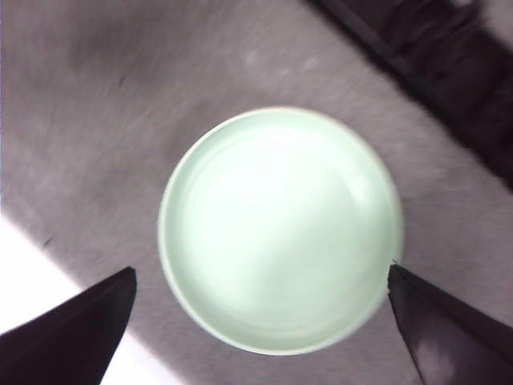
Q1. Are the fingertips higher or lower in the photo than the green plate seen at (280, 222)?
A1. The fingertips are lower in the photo.

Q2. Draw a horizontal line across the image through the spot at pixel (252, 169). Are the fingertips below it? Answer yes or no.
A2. Yes.

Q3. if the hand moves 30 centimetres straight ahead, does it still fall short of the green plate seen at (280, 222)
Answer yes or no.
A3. no

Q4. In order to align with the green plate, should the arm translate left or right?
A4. Pretty sure it's right.

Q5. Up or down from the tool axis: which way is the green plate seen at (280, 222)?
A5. Move the gripper down.

